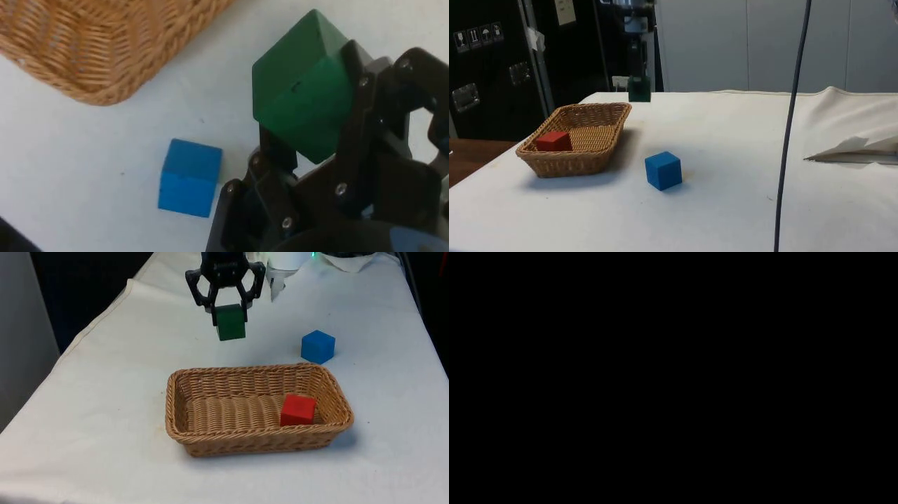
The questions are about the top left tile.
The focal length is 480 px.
The depth at the blue block at x=188, y=177 is 42.1 centimeters.
The blue block at x=188, y=177 is roughly 4.9 centimeters across.
